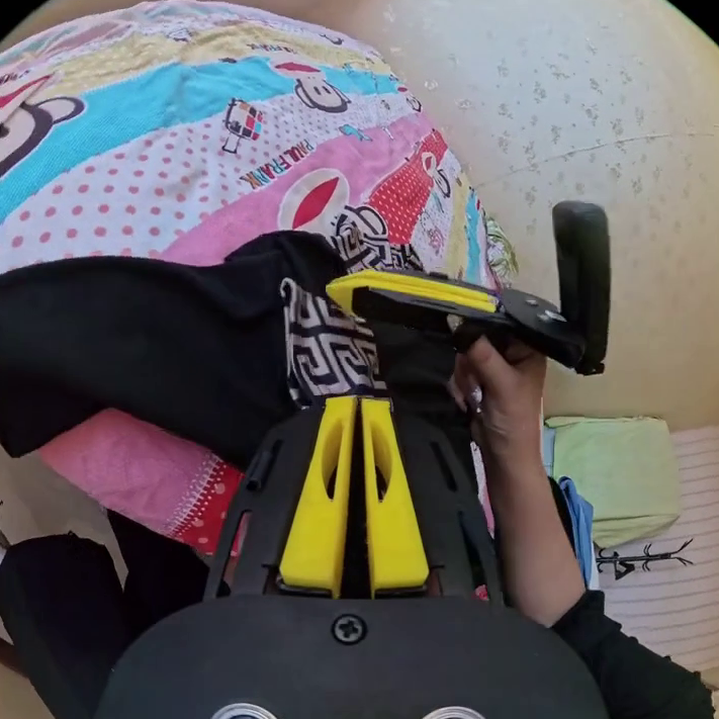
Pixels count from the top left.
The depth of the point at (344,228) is 319 mm.
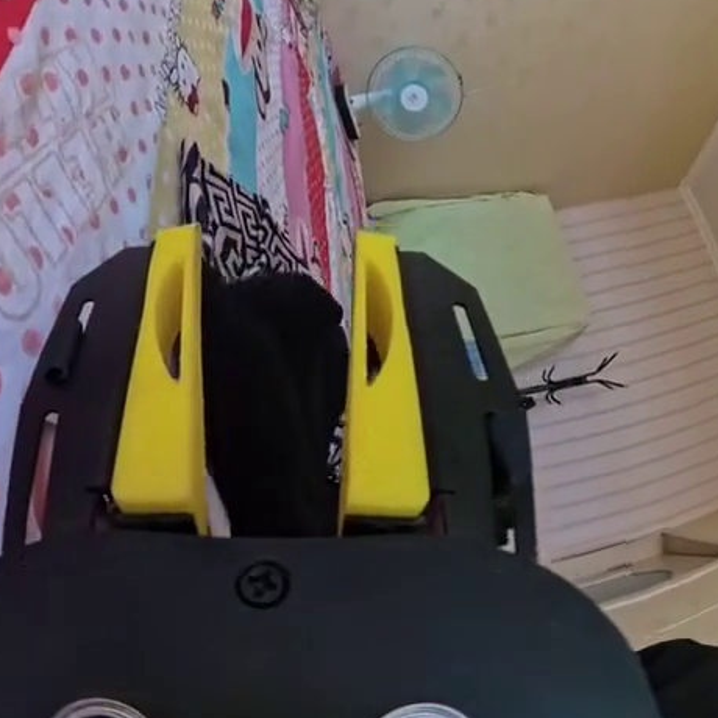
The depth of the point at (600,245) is 2707 mm.
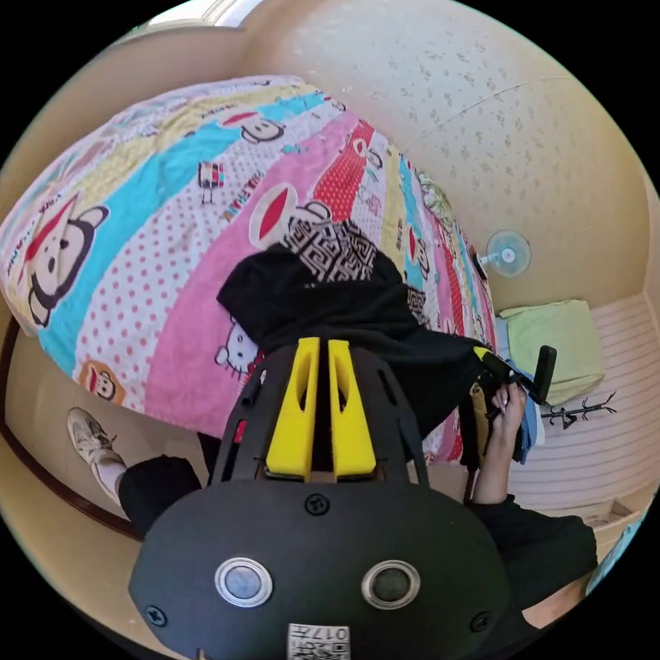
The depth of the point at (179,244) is 228 mm.
